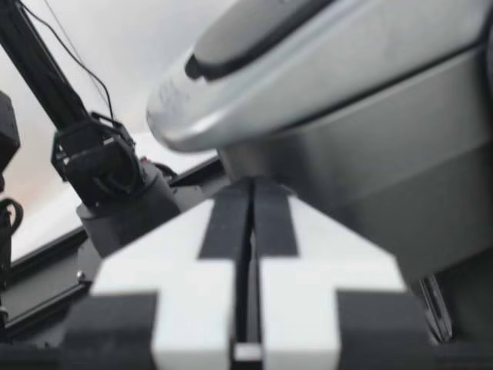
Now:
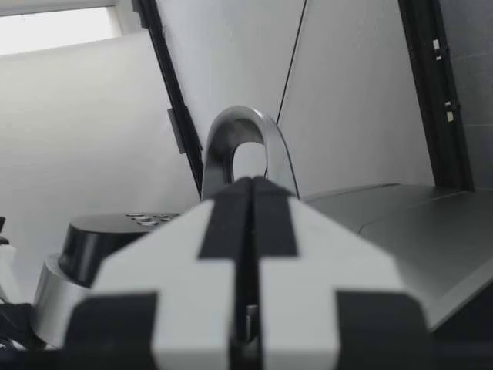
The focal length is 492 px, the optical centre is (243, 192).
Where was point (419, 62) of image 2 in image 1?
out of view
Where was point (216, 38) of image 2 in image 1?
out of view
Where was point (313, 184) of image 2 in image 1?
out of view
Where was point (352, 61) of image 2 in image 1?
out of view
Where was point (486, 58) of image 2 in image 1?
out of view
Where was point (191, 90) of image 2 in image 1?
out of view
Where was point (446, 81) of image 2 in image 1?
out of view
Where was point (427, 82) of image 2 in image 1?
out of view
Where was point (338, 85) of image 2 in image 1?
out of view
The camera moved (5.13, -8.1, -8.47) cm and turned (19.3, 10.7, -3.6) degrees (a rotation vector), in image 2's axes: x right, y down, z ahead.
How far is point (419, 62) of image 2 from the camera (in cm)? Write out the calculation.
In image 1: out of view, so can't triangulate
Estimated depth ≈ 36.7 cm
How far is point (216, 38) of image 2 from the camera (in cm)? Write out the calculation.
In image 1: out of view, so can't triangulate
Estimated depth ≈ 67.8 cm
